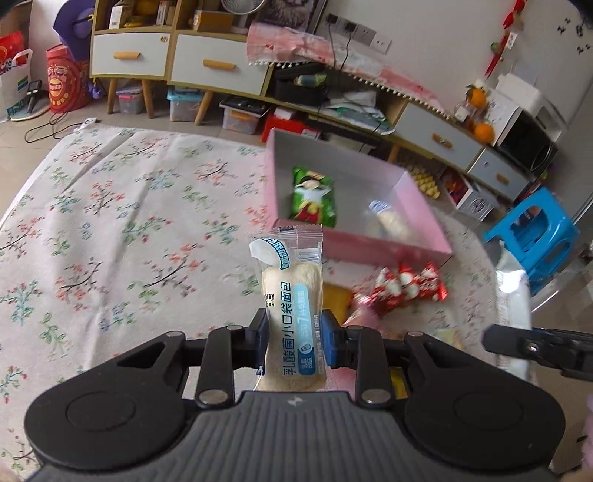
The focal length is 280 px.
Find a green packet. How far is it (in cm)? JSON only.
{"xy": [312, 197], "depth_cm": 29.4}
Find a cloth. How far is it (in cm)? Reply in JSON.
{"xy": [111, 223], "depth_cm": 24.1}
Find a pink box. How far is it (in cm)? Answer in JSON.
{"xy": [388, 247], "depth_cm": 30.0}
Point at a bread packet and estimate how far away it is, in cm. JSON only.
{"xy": [291, 308], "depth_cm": 14.3}
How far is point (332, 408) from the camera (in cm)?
5.7
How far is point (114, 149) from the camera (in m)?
0.31
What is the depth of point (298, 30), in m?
0.82
